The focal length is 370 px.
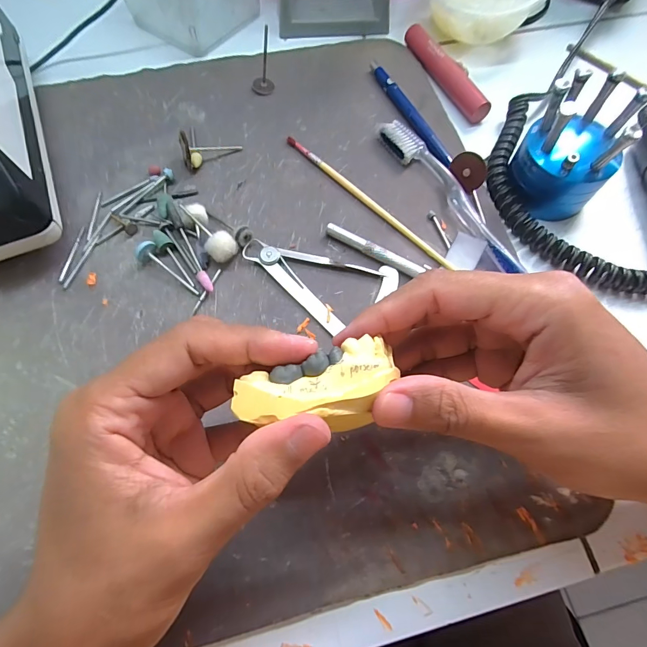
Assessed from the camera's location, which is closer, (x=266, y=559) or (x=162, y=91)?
(x=266, y=559)

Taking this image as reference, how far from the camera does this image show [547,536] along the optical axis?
182 mm

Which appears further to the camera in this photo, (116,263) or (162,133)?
(162,133)

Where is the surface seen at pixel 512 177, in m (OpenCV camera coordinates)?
(0.131, -0.101, 0.258)

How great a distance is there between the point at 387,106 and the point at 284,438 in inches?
11.24

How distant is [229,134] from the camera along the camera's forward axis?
290 millimetres

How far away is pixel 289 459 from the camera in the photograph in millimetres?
117

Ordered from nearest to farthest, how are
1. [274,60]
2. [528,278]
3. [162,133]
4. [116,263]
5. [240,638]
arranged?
[528,278], [240,638], [116,263], [162,133], [274,60]

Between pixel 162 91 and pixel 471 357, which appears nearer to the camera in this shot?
pixel 471 357

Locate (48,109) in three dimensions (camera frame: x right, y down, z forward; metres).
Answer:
(-0.216, -0.167, 0.300)

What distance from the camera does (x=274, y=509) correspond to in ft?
0.615

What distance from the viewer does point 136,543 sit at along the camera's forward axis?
112 millimetres

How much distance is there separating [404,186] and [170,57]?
23.4 centimetres

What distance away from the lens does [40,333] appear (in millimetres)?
223

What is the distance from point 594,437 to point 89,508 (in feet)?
0.537

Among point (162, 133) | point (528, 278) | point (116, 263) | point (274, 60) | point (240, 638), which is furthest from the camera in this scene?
point (274, 60)

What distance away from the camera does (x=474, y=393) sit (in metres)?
0.133

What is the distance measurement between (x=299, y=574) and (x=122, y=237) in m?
0.228

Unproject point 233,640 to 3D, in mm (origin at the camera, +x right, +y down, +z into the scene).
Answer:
(-41, 146, 168)

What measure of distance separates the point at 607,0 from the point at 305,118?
27.0 centimetres

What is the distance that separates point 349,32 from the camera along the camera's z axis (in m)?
0.343

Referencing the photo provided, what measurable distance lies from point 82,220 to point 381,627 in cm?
29.5

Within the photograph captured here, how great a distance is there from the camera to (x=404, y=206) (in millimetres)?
261
